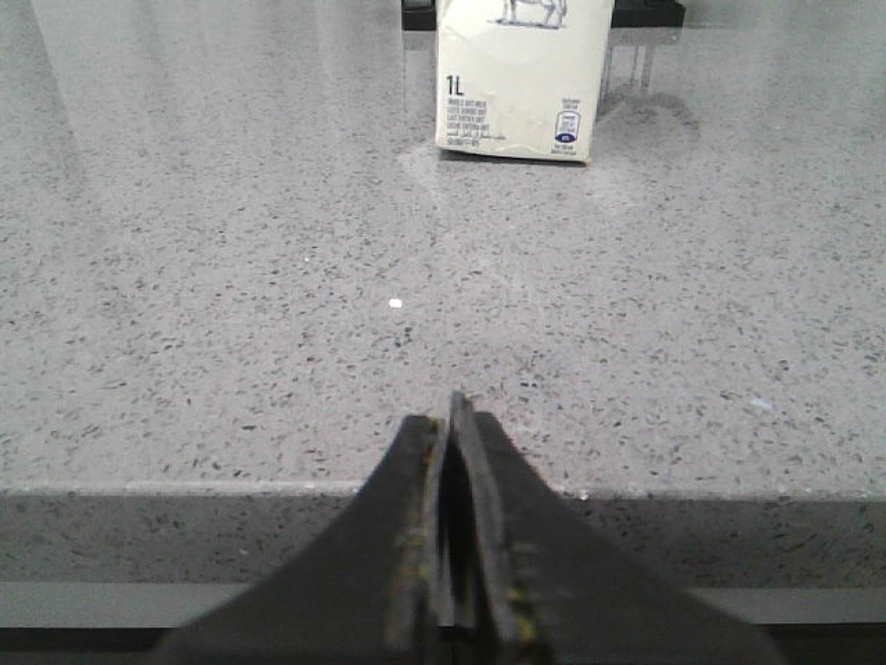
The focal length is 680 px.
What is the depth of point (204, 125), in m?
0.36
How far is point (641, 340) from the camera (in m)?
0.21
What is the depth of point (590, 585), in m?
0.06
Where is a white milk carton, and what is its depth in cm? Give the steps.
Location: (519, 83)
Edges: (437, 73), (601, 81)
Size in pixels = sqrt((601 - 437)^2 + (81 - 73)^2) = 164 px
Physical size: about 7.2 cm
Distance from the camera = focal length * physical size / size in pixels = 680 * 7.2 / 164 = 29.9 cm
